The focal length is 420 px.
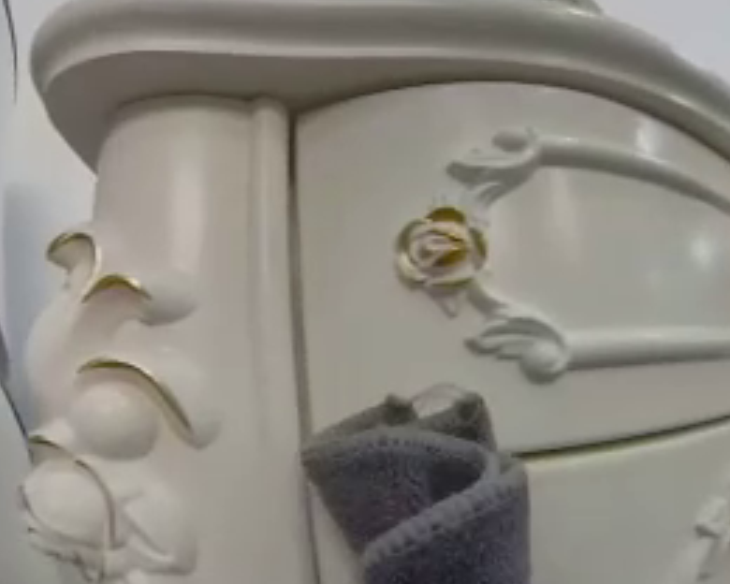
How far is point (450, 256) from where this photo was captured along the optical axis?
0.381ft

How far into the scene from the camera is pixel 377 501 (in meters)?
0.097

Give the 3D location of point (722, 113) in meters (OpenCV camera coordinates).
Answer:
(0.149, -0.088, 0.147)

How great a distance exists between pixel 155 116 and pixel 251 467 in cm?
11.1

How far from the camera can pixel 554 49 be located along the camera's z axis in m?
0.131

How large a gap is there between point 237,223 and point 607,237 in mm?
112

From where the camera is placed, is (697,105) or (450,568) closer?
(450,568)

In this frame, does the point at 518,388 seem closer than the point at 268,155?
Yes

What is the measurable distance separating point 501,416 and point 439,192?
0.066 meters

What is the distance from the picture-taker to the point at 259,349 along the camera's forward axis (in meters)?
0.120

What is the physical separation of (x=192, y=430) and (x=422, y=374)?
6.3cm

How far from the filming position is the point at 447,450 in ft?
0.322

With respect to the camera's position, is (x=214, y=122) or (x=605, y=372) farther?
(x=214, y=122)

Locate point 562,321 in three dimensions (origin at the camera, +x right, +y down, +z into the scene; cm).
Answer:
(5.5, 0.7, 11.1)

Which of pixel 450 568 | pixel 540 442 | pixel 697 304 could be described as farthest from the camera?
pixel 697 304

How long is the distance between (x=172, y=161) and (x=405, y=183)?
71mm

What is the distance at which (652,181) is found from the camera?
0.433ft

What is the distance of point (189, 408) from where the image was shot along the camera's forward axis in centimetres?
10.7

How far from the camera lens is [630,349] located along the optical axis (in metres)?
0.111

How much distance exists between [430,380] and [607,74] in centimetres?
12.5

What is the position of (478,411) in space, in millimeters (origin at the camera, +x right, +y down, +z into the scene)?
(29, 30, 104)

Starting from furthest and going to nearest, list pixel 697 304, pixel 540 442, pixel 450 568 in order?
pixel 697 304 > pixel 540 442 > pixel 450 568

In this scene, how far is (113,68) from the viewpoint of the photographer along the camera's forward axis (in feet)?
0.392
